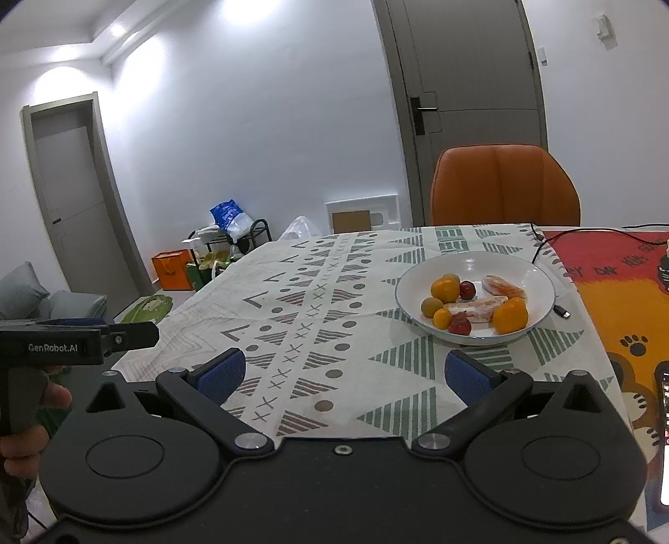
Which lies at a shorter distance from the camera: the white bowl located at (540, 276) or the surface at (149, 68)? white bowl located at (540, 276)
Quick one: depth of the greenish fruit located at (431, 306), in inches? 14.4
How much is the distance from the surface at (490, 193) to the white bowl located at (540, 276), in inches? 22.1
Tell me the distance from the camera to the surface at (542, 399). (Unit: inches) 2.9
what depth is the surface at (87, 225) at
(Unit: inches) 77.0
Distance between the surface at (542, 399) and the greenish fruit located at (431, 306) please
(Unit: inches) 11.7
